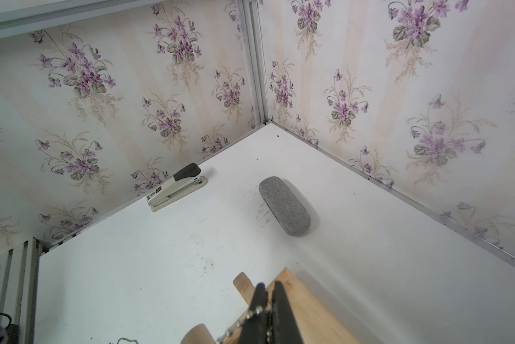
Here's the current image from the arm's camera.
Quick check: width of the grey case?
About 2.4 inches
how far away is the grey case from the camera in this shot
About 17.4 inches
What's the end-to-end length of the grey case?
About 6.1 inches
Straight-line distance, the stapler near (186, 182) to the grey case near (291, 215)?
About 11.6 inches
